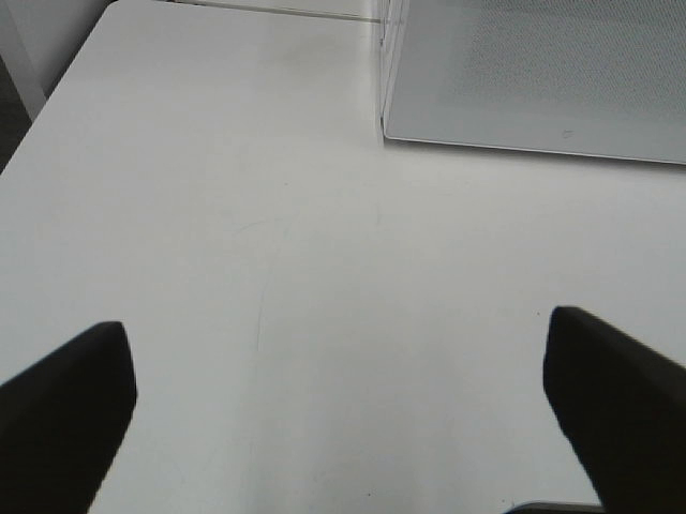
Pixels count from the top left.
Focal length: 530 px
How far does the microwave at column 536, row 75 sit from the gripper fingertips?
It's 0.427 m.
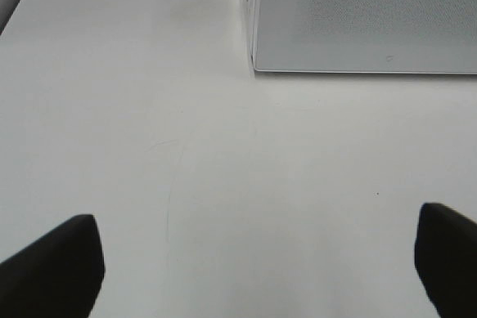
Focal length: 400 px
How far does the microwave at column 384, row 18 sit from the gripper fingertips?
It's 0.436 m.
